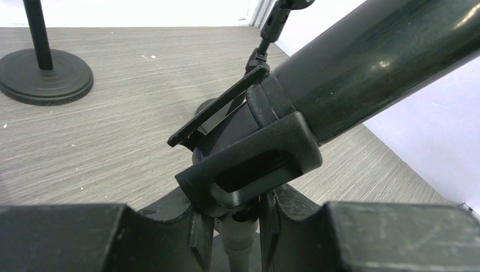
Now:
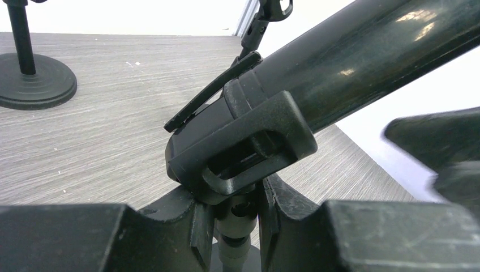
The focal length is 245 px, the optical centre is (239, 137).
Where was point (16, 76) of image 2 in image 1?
[34, 71]
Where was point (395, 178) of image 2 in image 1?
[422, 176]
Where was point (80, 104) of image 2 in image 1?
[97, 99]
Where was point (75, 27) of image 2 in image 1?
[91, 21]
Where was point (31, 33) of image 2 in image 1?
[49, 28]
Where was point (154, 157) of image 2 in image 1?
[170, 153]
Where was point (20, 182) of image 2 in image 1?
[39, 178]
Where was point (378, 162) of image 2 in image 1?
[403, 158]
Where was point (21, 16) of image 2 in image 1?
[37, 11]
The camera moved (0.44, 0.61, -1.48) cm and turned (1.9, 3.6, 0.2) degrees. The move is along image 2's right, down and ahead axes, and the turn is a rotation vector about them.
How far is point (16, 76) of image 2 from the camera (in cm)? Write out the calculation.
Match in image 1: (34, 71)
Lens distortion: small
With the camera's turn undone = (34, 71) rotated by (-1.9, -3.6, -0.2) degrees = (8, 77)
Disparity in x = 8 − 16 = -8 px, too small to triangulate
Depth by eye ≈ 33.2 cm
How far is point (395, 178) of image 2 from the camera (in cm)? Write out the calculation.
Match in image 1: (422, 176)
Lens distortion: small
With the camera's turn undone = (422, 176) rotated by (-1.9, -3.6, -0.2) degrees = (400, 182)
Disparity in x = 400 − 395 = 5 px, too small to triangulate
Depth by eye ≈ 60.7 cm
